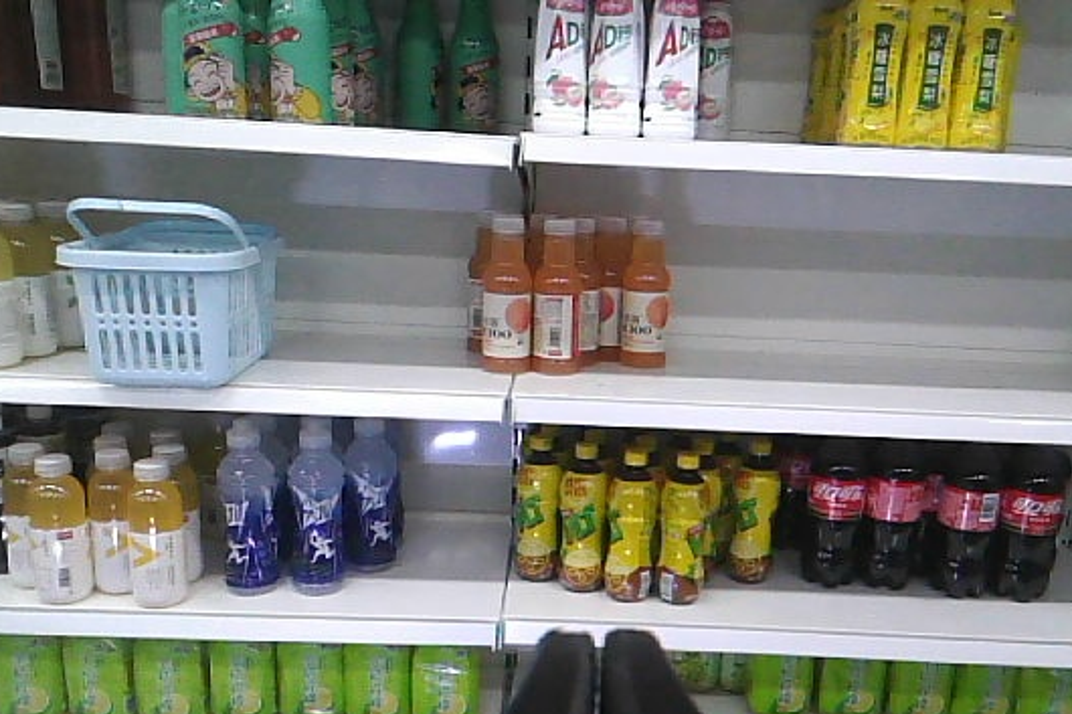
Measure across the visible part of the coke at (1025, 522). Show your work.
Real size: about 7.9 cm
Edge pixels: (999, 518), (1059, 528)
Size in pixels = sqrt((1059 - 999)^2 + (528 - 518)^2) = 61 px
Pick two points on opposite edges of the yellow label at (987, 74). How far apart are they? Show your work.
Real size: about 7.0 cm
Edge pixels: (958, 70), (1014, 78)
Size in pixels = sqrt((1014 - 958)^2 + (78 - 70)^2) = 57 px
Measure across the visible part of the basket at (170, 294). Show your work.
Real size: about 24.1 cm
Edge pixels: (77, 290), (273, 300)
Size in pixels = sqrt((273 - 77)^2 + (300 - 290)^2) = 196 px
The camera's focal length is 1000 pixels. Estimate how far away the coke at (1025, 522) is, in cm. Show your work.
Distance = focal length * real size / size in pixels = 1000 * 7.9 / 61 = 129.5 cm
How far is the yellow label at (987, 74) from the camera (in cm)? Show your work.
Distance = focal length * real size / size in pixels = 1000 * 7.0 / 57 = 122.8 cm
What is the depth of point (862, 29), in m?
1.152
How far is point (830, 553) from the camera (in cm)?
139.2
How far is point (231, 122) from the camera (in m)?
1.071
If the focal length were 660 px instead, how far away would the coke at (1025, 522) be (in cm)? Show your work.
Distance = focal length * real size / size in pixels = 660 * 7.9 / 61 = 85.5 cm
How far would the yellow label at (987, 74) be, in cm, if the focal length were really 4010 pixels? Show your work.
Distance = focal length * real size / size in pixels = 4010 * 7.0 / 57 = 492.5 cm
